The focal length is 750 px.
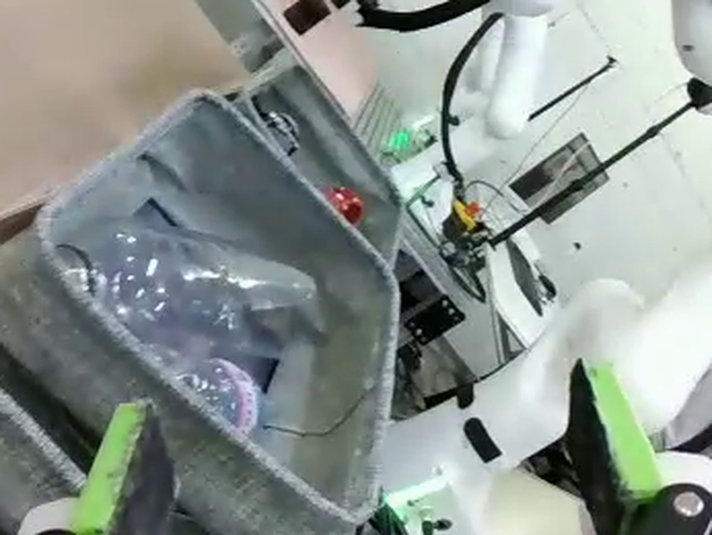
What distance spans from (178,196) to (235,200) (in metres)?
0.045

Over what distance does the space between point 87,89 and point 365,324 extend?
0.970 ft

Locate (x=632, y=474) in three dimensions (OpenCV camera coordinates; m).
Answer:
(0.043, 0.033, 0.108)

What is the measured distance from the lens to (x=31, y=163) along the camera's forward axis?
46.3 centimetres

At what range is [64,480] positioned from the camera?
25.3 cm

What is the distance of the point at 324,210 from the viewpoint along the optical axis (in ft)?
1.881

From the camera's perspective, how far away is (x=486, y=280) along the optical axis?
2053 millimetres

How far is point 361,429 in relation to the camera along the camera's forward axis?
443mm

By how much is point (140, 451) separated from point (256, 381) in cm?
41.4

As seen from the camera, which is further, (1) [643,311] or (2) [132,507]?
(1) [643,311]

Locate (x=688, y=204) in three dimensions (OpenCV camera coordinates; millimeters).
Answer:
(1661, -290, 3472)

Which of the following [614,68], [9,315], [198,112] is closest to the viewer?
[9,315]

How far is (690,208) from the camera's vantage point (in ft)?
11.421

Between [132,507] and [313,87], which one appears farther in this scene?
[313,87]

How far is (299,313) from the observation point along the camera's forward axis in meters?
0.605

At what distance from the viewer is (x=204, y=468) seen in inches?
13.07

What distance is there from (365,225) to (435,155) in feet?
3.476

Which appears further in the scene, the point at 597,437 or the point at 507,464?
the point at 507,464

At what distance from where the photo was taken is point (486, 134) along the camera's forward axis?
192.2 cm

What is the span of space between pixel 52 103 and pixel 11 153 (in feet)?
0.283

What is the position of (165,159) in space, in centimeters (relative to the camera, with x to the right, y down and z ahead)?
(-14.6, -8.2, 55.7)

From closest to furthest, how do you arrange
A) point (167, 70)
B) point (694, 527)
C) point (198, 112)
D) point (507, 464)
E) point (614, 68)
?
point (694, 527), point (198, 112), point (167, 70), point (507, 464), point (614, 68)

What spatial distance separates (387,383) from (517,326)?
161.1cm
